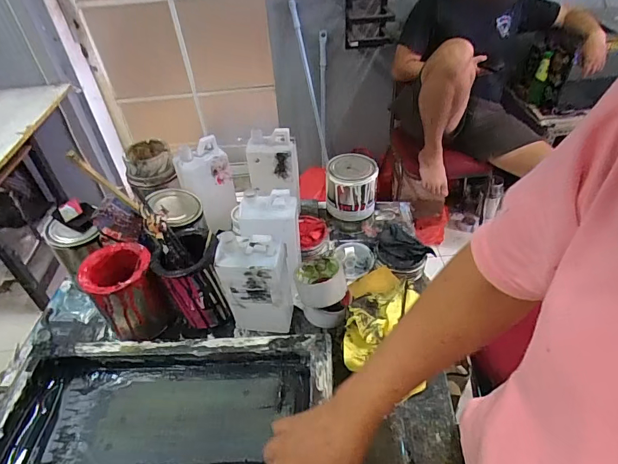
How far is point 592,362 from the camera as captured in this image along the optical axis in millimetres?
245

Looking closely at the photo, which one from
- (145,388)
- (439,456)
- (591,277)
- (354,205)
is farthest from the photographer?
(354,205)

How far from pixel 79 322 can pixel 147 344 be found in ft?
0.657

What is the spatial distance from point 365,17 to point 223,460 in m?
1.930

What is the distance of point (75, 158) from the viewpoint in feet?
2.202

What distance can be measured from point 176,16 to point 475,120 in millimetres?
1577

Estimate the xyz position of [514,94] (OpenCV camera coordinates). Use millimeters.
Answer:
(934, -626, 1852)

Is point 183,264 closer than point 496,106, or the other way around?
point 183,264

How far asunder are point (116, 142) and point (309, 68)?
1311 millimetres

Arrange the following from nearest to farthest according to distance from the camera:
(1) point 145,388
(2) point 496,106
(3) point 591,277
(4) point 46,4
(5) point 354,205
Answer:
(3) point 591,277
(1) point 145,388
(5) point 354,205
(2) point 496,106
(4) point 46,4

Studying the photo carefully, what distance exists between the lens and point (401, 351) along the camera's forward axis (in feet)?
1.393

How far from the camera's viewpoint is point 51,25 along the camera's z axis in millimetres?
2002

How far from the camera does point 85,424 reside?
0.623 m

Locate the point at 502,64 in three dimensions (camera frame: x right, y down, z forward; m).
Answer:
(0.842, -0.729, 1.769)

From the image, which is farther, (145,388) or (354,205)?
(354,205)

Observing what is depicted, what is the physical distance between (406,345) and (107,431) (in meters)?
0.483

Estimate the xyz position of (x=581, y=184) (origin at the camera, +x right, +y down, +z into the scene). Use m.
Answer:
(0.179, -0.031, 0.266)

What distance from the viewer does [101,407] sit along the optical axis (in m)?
0.642

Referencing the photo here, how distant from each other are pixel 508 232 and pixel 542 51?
79.66 inches

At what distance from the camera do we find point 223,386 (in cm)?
64.0

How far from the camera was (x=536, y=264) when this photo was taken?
327 millimetres

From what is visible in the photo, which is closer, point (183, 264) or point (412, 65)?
point (183, 264)

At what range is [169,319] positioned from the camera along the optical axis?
0.738 m
